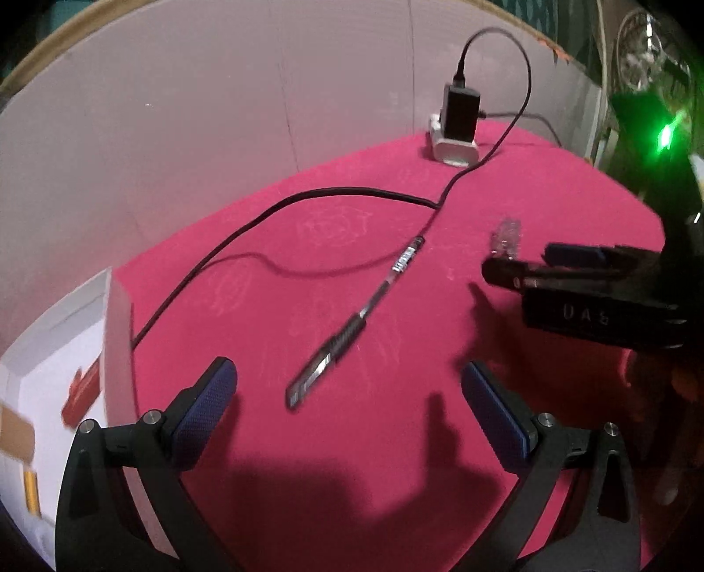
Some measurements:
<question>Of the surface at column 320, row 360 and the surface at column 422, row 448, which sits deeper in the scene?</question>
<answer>The surface at column 320, row 360</answer>
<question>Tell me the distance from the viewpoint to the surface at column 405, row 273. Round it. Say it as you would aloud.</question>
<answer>Nineteen centimetres</answer>
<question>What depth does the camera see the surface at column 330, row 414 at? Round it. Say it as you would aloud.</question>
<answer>Thirteen centimetres</answer>
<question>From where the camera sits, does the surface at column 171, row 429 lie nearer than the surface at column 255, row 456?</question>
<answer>Yes</answer>
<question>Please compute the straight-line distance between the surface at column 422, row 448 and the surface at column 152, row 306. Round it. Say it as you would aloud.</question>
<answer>Twenty-two centimetres</answer>
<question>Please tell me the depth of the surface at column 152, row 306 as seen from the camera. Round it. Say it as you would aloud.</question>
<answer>Nineteen centimetres</answer>
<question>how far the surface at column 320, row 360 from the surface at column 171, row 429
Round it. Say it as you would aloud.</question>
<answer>Nine centimetres</answer>
